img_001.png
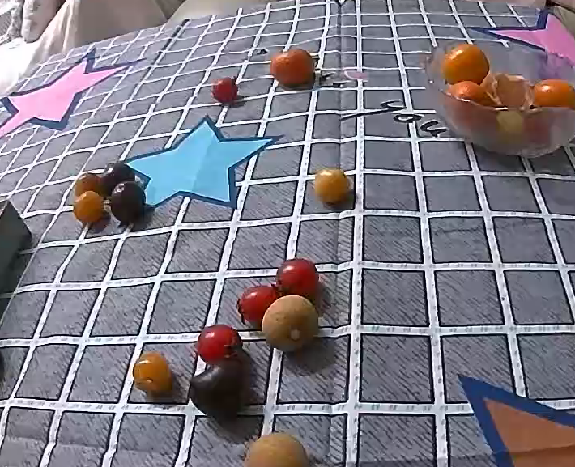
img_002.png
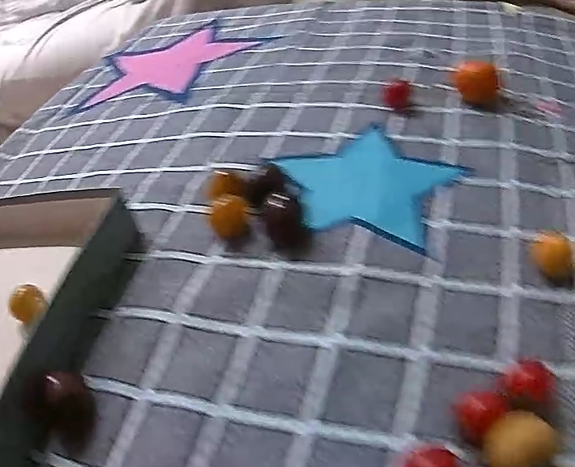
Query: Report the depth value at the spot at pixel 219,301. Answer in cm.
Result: 24.6
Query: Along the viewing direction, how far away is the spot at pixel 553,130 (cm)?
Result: 32.0
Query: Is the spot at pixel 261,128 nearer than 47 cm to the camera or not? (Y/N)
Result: Y
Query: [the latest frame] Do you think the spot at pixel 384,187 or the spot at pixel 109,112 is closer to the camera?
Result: spot at pixel 384,187
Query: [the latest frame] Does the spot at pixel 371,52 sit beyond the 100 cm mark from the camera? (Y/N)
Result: N
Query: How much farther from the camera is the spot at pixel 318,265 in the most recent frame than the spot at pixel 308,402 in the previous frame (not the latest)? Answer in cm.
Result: 3.8
